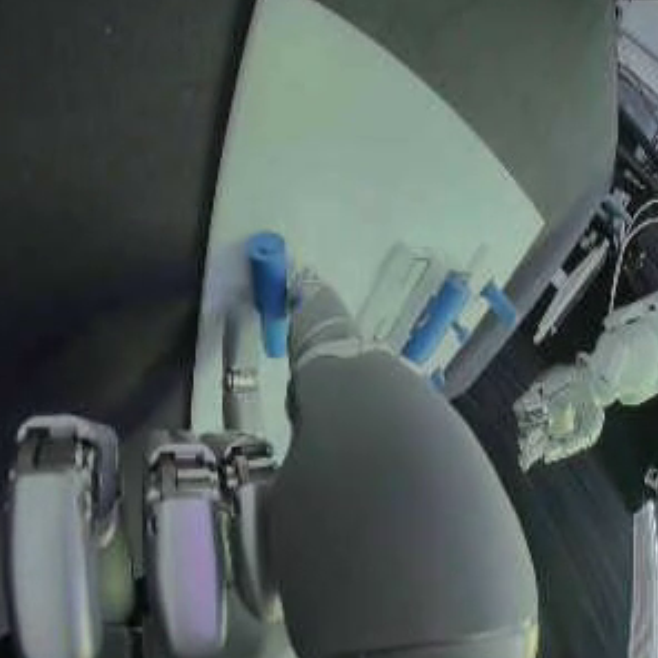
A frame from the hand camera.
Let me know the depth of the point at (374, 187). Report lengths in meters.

Roughly 0.136 m.

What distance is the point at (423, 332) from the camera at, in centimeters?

Roughly 20.9 cm.

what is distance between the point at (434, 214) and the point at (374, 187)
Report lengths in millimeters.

Roughly 60 mm.

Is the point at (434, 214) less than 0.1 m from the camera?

No.

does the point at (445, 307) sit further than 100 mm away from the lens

Yes.

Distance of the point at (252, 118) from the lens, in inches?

Roughly 3.4 in.

